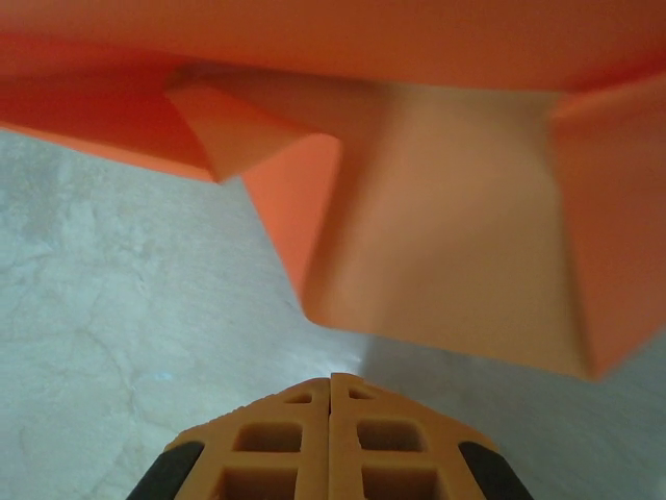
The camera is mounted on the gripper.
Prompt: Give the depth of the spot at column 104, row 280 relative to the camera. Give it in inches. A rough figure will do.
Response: 6 inches

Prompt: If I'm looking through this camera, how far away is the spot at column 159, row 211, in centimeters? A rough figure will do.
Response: 13 centimeters

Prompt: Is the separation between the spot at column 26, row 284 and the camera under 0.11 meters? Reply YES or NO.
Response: NO

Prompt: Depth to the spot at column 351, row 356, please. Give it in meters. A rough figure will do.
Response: 0.10 meters

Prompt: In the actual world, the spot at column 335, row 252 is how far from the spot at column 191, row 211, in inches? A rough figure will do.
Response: 2 inches

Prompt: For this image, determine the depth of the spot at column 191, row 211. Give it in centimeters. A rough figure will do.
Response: 12 centimeters

